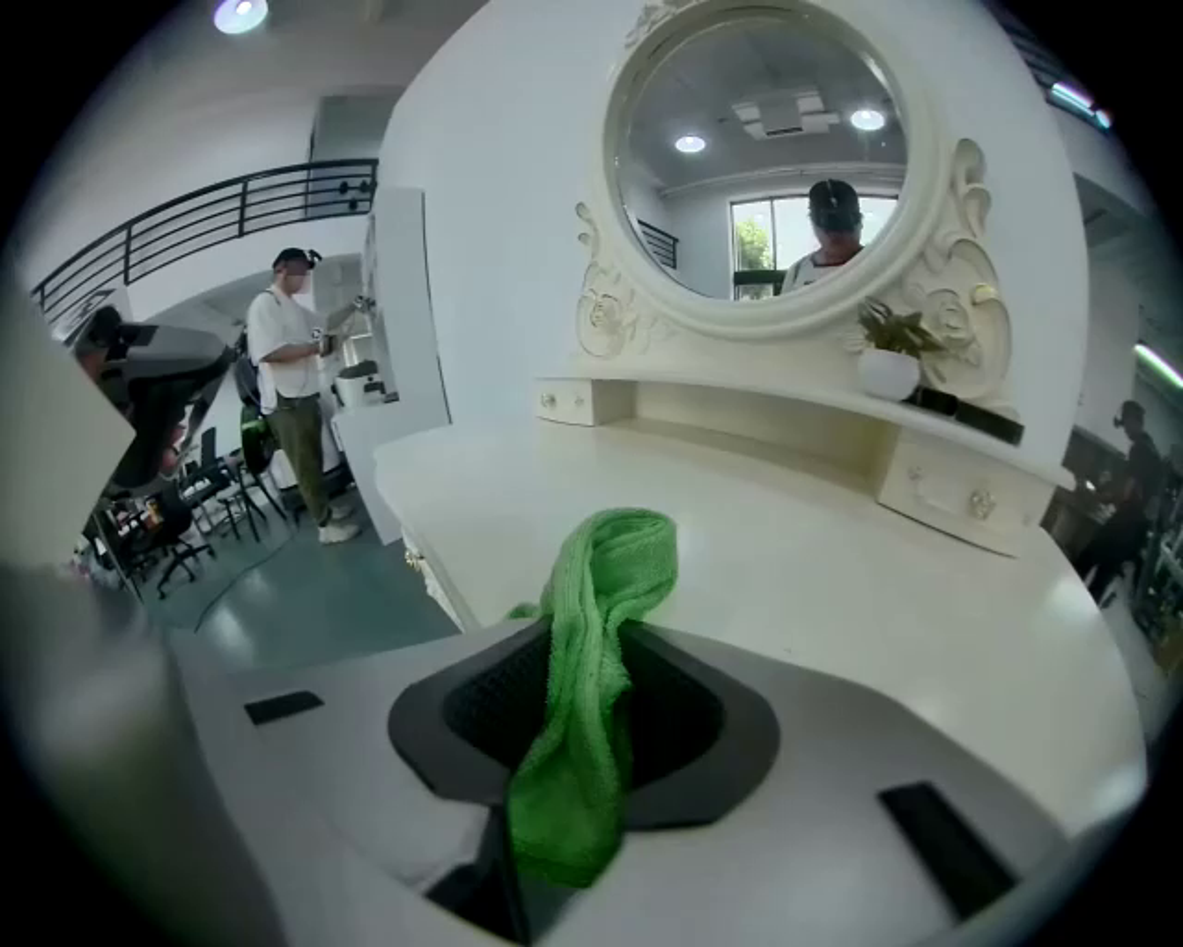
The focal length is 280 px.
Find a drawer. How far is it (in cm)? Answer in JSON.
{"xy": [585, 402], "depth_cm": 43.0}
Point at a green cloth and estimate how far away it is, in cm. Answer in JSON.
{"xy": [618, 563], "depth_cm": 11.4}
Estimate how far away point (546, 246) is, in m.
0.521
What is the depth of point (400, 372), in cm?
122.2
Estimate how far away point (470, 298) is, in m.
0.856
